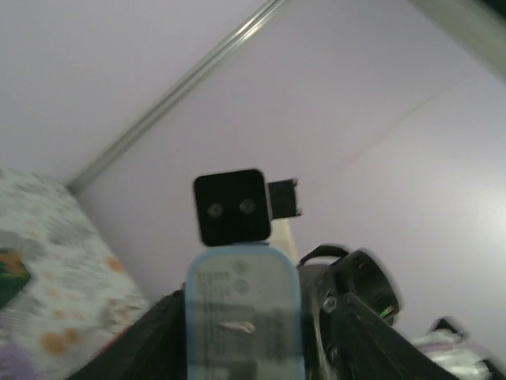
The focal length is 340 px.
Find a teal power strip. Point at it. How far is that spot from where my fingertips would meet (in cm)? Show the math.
Where the fingertips would meet: pixel (258, 312), depth ≈ 9.5 cm
Teal power strip: pixel (242, 281), depth ≈ 8.4 cm
Ahead = object depth − fingertip depth = 8.4 − 9.5 = -1.1 cm
Right of the fingertips ≈ -0.4 cm
Down from the fingertips ≈ -1.2 cm
Total distance = √(ahead² + right² + down²) = √((-1.1)² + (-0.4)² + (-1.2)²) = 1.7 cm
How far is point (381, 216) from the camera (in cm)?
77.0
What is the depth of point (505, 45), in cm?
105.8
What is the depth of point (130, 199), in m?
0.879
